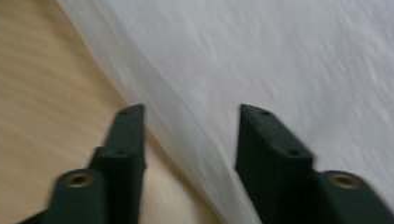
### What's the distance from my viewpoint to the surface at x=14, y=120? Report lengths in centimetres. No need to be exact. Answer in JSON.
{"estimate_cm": 13}

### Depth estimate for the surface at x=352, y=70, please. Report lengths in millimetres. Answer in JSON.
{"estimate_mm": 172}

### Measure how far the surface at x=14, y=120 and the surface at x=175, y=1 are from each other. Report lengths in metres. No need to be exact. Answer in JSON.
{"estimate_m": 0.11}

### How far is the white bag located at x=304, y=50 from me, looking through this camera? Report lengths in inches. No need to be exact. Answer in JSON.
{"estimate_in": 7}

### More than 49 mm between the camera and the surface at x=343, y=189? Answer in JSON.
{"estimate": true}

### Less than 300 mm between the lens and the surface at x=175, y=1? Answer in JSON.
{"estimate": true}

